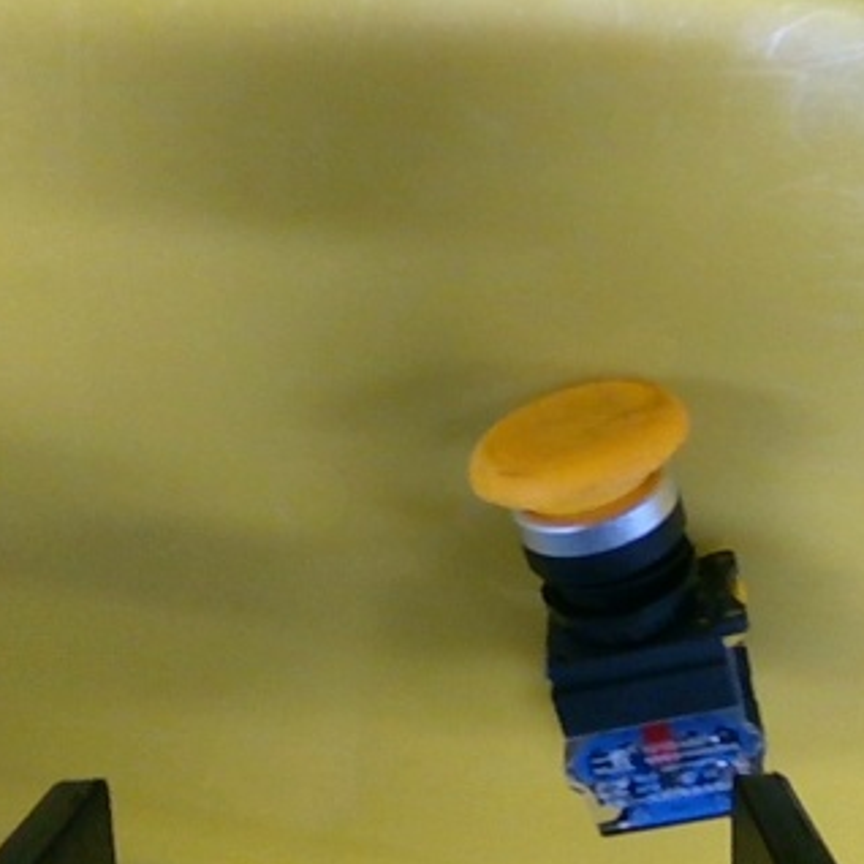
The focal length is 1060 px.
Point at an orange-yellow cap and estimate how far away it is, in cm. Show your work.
Pixel: (580, 449)
Edge pixels: (474, 451), (675, 451)
Size in the image = 675 − 474 = 201 px
True size ≈ 3.5 cm
Depth = focal length × true size ÷ size in the image = 1060 × 3.5 ÷ 201 = 18.5 cm
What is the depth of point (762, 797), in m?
0.138
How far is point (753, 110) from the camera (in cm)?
17.6
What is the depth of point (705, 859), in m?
0.231
